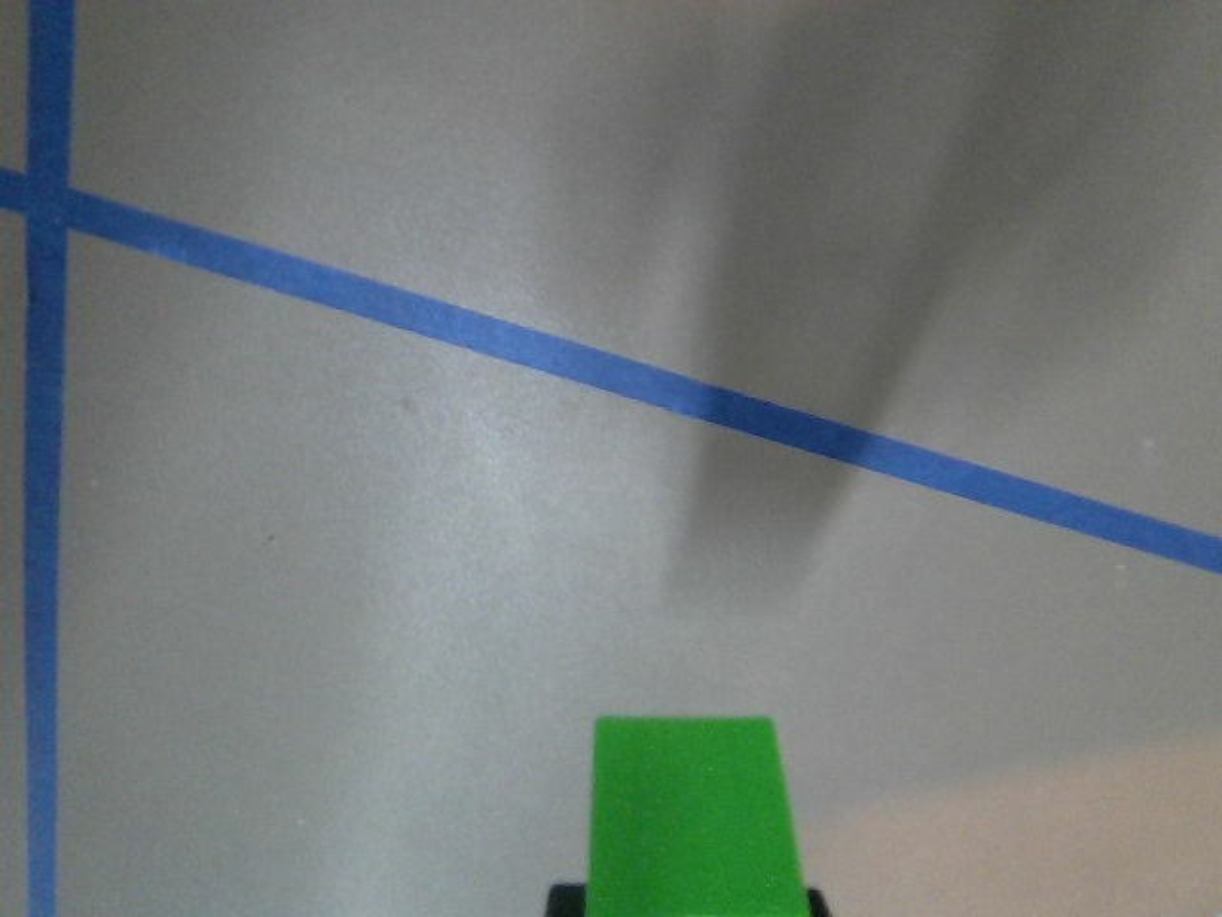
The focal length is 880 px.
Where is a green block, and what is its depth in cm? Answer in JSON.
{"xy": [690, 820], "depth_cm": 14.5}
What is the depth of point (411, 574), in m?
0.25
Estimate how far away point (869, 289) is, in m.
0.21
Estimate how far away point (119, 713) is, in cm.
27.8
